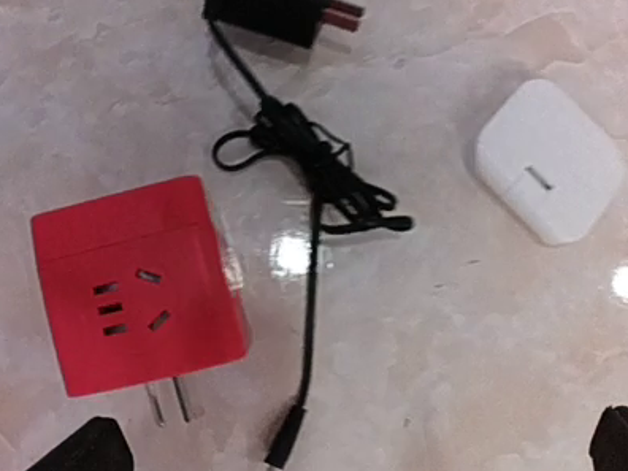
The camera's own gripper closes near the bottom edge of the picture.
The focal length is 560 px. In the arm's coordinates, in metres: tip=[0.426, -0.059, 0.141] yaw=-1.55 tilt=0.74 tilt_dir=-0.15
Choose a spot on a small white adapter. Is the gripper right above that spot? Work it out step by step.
Small white adapter: at (546, 159)
Going straight down, the gripper lands at: (311, 384)
Error right in the picture ≈ 0.100 m
Error up in the picture ≈ 0.090 m
Picture right, in the arm's axes = (cos(yaw), sin(yaw)) = (cos(-1.55), sin(-1.55)) = (0.021, -1.000)
Picture up, in the arm's axes = (-sin(yaw), cos(yaw)) = (1.000, 0.021)
Move = error right * picture right + error up * picture up = 0.100 * (0.021, -1.000) + 0.090 * (1.000, 0.021) = (0.092, -0.098) m
Goal = tip + move = (0.426, -0.059) + (0.092, -0.098) = (0.518, -0.157) m
Distance to move = sqrt(0.092^2 + (-0.098)^2) = 0.134 m
Lined up (within 0.02 m)? 0.134 >= 0.02, so no
